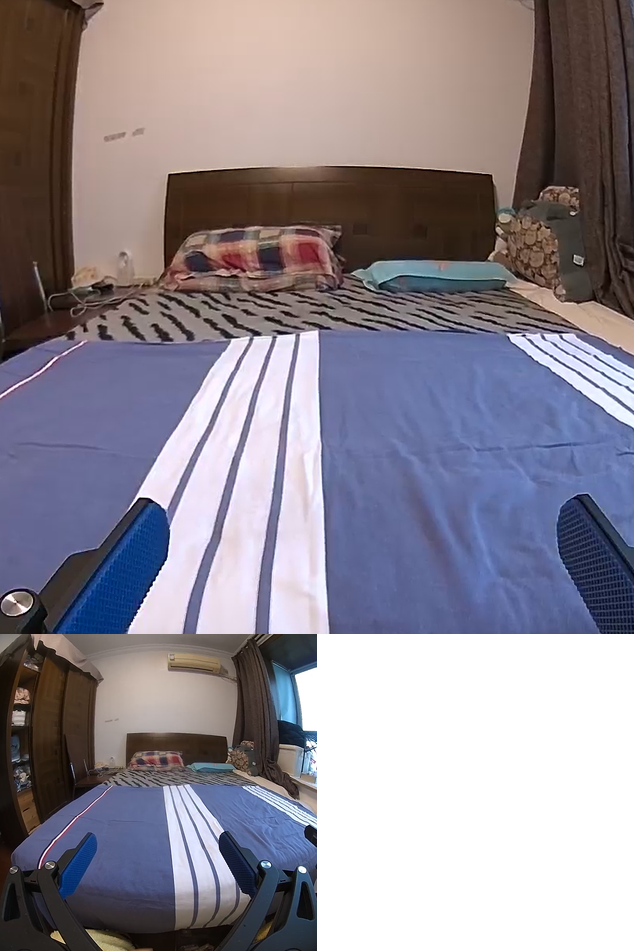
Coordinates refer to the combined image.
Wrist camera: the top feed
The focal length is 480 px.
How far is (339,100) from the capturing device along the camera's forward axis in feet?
6.70

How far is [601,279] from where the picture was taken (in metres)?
1.46

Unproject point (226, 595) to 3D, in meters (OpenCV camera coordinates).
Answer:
(-0.072, 0.205, 0.314)

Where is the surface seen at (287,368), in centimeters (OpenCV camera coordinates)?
(-5.3, 9.1, 87.2)

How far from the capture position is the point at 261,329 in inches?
48.06

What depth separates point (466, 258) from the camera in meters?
2.07

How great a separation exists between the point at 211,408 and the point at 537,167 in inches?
75.15

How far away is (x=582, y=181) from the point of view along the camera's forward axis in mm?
1555

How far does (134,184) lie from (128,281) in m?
0.47

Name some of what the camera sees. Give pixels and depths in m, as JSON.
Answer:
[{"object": "brown curtain", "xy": [595, 106], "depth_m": 1.374}]

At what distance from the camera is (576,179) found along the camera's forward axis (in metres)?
1.71

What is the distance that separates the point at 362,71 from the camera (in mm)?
2009

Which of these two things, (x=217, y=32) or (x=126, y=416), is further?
(x=217, y=32)

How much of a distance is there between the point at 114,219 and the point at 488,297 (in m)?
1.72

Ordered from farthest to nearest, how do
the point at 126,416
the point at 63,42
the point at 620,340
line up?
the point at 63,42, the point at 620,340, the point at 126,416

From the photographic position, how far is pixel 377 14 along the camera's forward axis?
194.4 centimetres

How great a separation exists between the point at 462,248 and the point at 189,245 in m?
1.16

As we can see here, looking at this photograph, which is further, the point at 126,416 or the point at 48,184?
the point at 48,184
